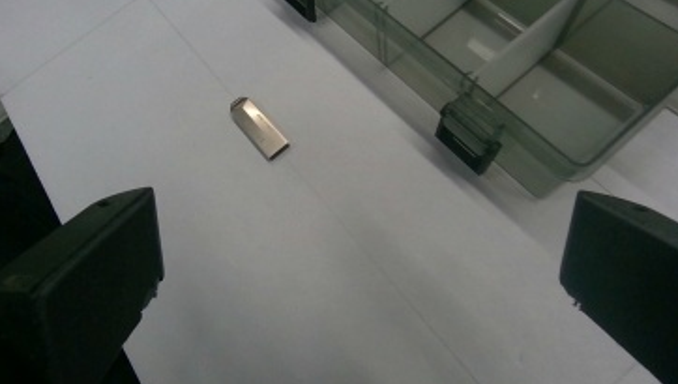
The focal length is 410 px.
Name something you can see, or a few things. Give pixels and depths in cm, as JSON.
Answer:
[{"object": "USB stick", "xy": [259, 128], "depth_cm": 20.0}, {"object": "box", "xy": [525, 60], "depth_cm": 17.6}]

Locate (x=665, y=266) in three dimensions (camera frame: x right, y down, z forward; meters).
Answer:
(0.054, 0.012, 0.070)

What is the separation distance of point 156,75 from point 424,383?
202 mm

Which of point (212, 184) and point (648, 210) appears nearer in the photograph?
point (648, 210)

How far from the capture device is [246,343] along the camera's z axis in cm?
17.0

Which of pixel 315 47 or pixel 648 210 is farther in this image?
pixel 315 47

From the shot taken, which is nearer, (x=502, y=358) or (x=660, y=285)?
(x=660, y=285)

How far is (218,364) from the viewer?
0.168 meters

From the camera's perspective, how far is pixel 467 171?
0.181 meters

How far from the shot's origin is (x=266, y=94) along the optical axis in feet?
0.681

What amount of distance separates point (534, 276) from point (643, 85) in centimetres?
9.1

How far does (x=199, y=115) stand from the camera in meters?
0.209

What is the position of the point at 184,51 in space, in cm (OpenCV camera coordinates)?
(-8.7, -7.9, 22.4)

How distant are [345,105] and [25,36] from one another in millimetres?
213

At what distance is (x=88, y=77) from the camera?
0.743ft

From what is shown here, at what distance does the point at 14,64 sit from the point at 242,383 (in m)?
0.235

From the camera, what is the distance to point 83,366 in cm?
6.3

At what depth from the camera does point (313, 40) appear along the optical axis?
0.703 feet
